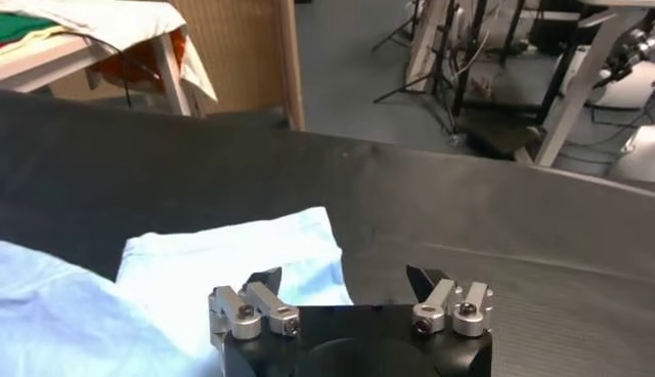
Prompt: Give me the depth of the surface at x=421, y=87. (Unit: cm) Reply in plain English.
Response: About 226.7 cm.

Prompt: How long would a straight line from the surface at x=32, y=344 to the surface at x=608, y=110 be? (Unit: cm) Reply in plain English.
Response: Just about 283.1 cm.

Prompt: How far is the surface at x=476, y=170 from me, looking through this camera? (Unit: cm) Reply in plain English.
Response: It's about 34.8 cm away.

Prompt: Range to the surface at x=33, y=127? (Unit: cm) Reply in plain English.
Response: Looks like 42.1 cm.

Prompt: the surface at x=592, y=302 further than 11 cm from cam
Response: yep

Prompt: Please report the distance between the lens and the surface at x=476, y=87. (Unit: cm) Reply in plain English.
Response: 235.6 cm from the camera.

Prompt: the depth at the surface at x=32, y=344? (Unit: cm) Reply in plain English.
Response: Around 21.2 cm.

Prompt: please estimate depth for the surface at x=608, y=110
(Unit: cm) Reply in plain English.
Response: Somewhere near 213.8 cm.

